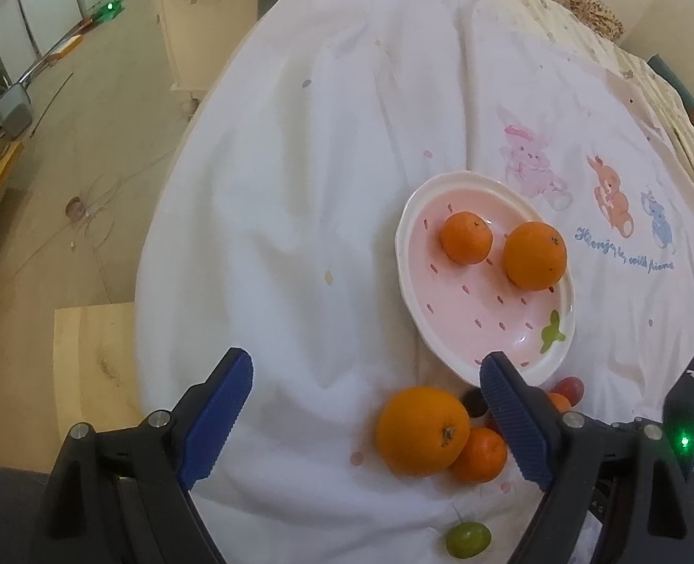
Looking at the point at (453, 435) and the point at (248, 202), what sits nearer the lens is the point at (453, 435).
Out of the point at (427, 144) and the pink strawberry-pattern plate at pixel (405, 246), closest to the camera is the pink strawberry-pattern plate at pixel (405, 246).
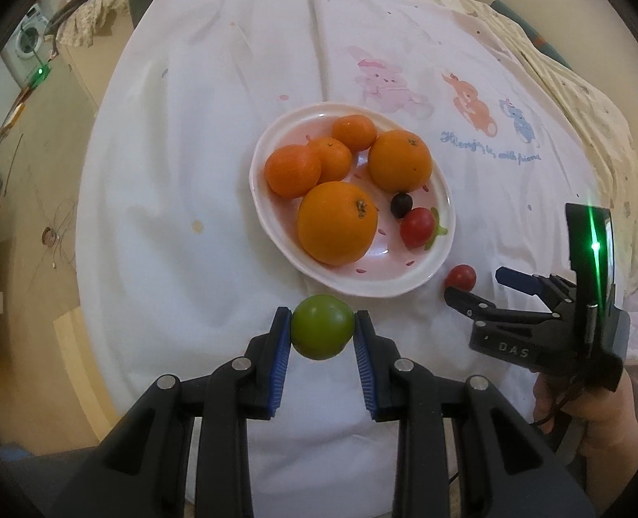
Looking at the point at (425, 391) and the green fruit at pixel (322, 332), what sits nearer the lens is the point at (425, 391).
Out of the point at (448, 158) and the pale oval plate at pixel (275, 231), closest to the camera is the pale oval plate at pixel (275, 231).
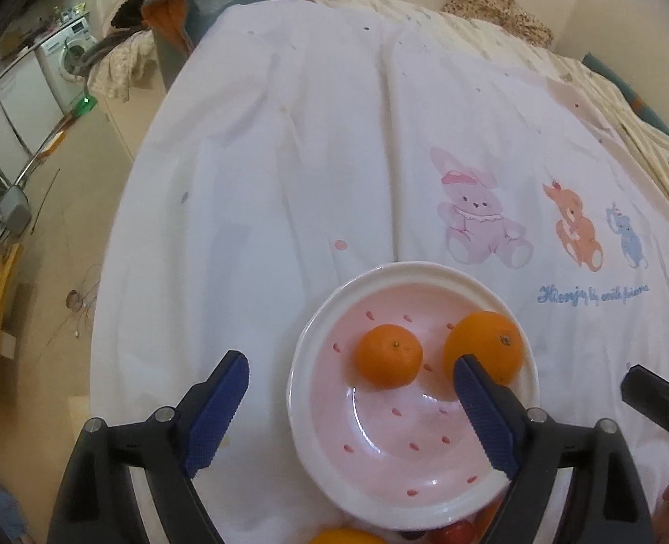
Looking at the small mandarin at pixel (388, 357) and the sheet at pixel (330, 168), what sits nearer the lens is the small mandarin.
